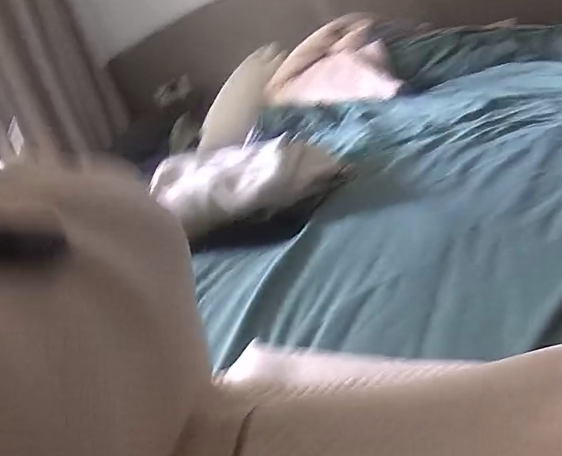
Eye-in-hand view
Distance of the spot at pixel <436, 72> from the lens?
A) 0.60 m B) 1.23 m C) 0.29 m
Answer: B) 1.23 m
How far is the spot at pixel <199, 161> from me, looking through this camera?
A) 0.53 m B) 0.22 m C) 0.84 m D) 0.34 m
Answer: C) 0.84 m
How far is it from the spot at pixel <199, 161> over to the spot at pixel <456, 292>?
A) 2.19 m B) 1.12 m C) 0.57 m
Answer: C) 0.57 m
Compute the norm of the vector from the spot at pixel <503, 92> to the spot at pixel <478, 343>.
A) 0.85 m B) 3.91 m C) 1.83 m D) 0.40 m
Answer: A) 0.85 m
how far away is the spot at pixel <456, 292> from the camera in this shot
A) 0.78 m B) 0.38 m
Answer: B) 0.38 m
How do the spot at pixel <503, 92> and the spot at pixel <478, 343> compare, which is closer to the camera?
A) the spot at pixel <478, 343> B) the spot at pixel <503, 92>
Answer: A) the spot at pixel <478, 343>
